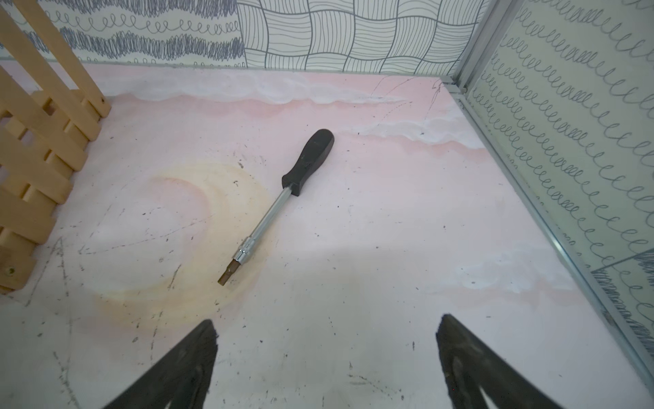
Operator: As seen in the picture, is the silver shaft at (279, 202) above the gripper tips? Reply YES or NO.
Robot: YES
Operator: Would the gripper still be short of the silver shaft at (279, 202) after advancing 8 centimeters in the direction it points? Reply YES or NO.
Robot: YES
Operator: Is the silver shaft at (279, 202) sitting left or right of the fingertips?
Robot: left
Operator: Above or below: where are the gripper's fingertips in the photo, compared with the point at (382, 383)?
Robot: above
